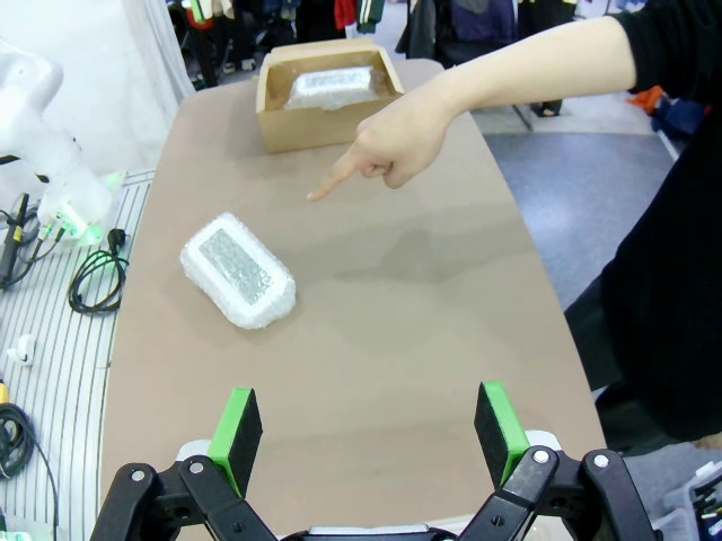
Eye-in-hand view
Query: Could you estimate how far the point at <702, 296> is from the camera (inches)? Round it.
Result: 15
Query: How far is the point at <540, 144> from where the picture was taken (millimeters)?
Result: 2047
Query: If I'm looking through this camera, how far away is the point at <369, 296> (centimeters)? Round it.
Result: 51
